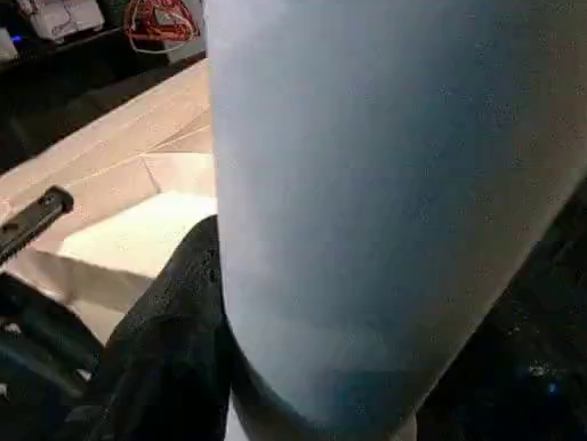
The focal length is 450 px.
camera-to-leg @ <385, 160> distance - 4.7 centimeters
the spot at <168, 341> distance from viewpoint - 6.7 centimeters
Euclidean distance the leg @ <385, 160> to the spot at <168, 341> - 4.2 centimeters
